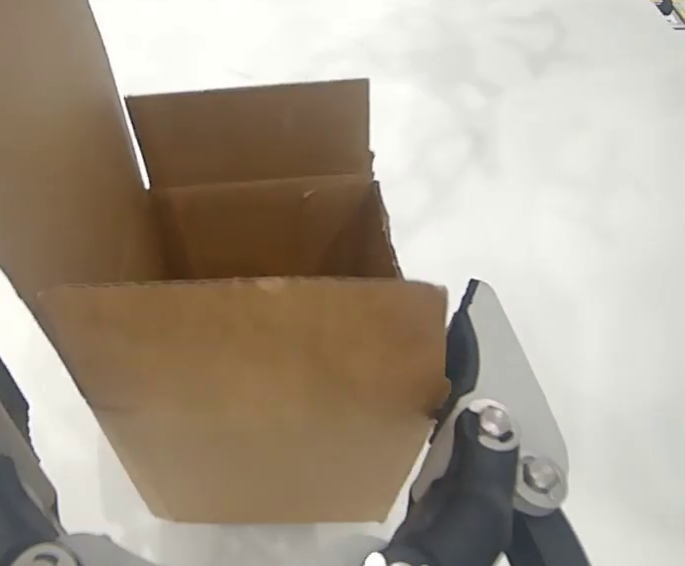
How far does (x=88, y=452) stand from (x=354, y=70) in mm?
274

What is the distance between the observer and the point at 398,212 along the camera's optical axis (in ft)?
0.843

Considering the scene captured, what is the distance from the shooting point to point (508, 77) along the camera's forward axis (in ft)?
1.059

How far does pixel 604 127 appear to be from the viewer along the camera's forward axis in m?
0.304

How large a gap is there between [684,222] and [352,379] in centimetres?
24.3

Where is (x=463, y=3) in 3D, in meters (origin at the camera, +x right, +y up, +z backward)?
(0.089, 0.205, -0.367)

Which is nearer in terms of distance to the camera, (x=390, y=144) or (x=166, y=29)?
(x=390, y=144)

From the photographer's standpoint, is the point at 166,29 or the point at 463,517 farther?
the point at 166,29

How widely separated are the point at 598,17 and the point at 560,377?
0.286 meters

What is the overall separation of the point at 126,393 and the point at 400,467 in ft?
0.244

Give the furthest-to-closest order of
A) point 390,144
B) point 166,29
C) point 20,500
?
point 166,29
point 390,144
point 20,500

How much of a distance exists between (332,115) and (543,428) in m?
0.101

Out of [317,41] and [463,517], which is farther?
[317,41]

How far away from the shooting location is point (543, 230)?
10.23 inches

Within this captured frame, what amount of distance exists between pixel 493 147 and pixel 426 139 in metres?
0.037

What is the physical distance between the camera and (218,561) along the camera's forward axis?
165 millimetres

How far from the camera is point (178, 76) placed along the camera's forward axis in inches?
11.92

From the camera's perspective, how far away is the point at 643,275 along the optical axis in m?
0.251

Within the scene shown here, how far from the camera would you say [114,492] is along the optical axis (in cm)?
17.0

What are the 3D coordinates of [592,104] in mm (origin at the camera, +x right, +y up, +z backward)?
(147, 106, -314)

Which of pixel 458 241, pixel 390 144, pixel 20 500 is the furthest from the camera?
pixel 390 144

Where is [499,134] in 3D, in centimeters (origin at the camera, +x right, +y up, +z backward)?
(8.8, 8.4, -29.3)

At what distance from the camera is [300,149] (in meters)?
0.150
